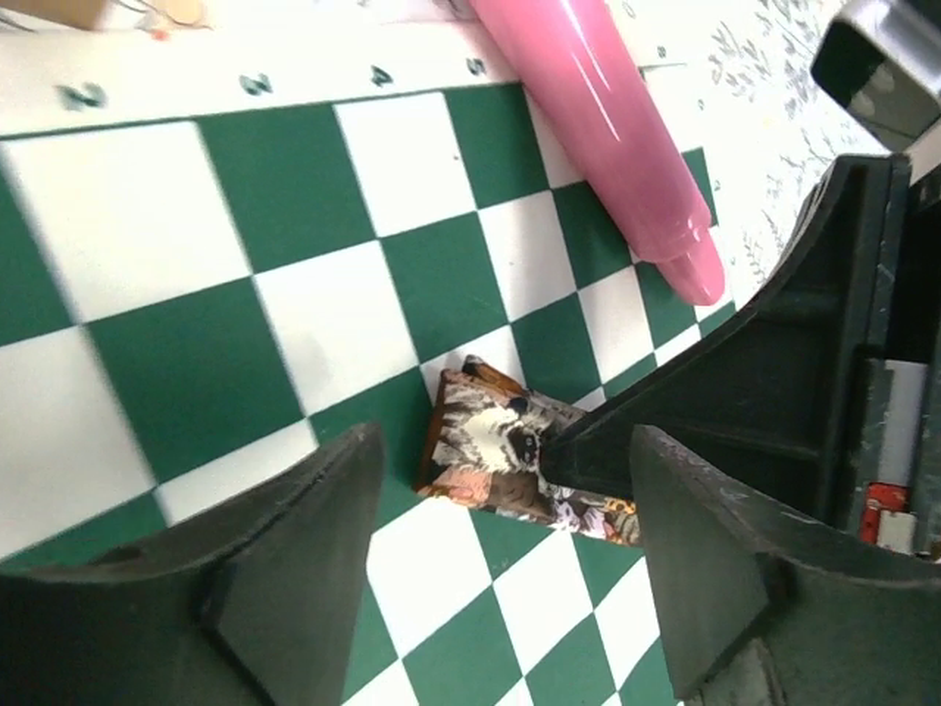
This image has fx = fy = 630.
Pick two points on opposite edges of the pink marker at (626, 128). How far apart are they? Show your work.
Actual size ≈ 3.2 cm
Endpoints: (574, 163), (656, 110)
Size in pixels = √((656 − 574)² + (163 − 110)²) = 98 px
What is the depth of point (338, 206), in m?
0.17
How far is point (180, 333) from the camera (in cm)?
13.9
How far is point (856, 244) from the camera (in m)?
0.15
